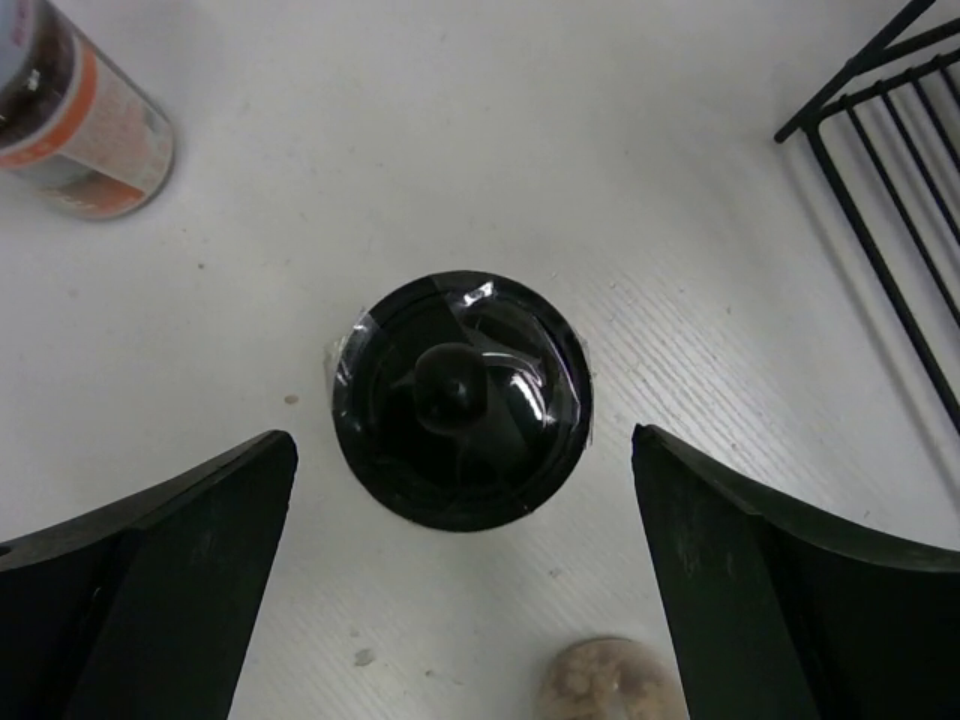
L/R offset to the red-lidded jar near x=84, y=135	13 cm to the left
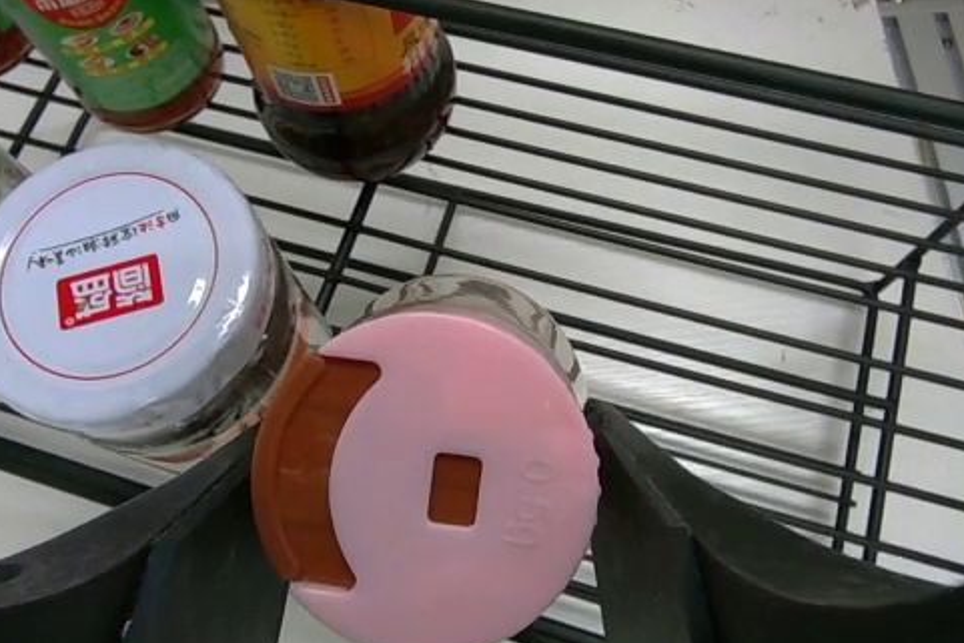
L/R offset to the white-lidded jar near x=133, y=311	6 cm to the left
